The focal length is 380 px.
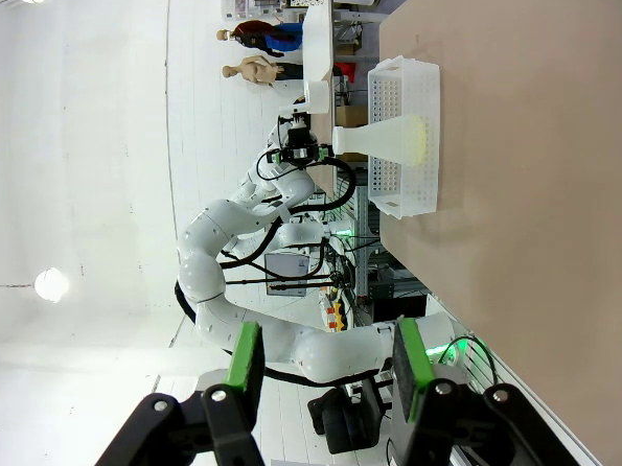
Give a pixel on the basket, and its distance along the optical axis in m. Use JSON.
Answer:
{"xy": [421, 188], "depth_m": 0.646}

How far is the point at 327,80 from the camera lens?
1.589 m

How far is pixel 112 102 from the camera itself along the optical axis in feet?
12.466

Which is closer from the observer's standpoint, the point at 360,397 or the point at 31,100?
the point at 360,397

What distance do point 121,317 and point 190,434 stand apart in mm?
4530

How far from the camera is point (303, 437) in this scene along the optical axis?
2596mm

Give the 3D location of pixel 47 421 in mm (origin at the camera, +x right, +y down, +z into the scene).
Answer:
(-2116, 1499, 2248)

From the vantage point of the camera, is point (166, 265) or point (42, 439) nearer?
point (42, 439)

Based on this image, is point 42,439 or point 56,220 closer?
point 42,439

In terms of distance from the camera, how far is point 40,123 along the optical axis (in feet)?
11.663

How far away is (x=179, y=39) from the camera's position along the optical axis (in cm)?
388.9

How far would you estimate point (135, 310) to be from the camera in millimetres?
4228

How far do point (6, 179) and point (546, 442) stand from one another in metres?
5.113

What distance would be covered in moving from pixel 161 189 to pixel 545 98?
429.6cm

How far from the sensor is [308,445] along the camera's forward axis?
2.514 meters

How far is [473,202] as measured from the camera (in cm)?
53.7

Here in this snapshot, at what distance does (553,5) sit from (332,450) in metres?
2.658

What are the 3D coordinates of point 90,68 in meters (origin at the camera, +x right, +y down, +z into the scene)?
(-2.579, -1.932, 3.633)
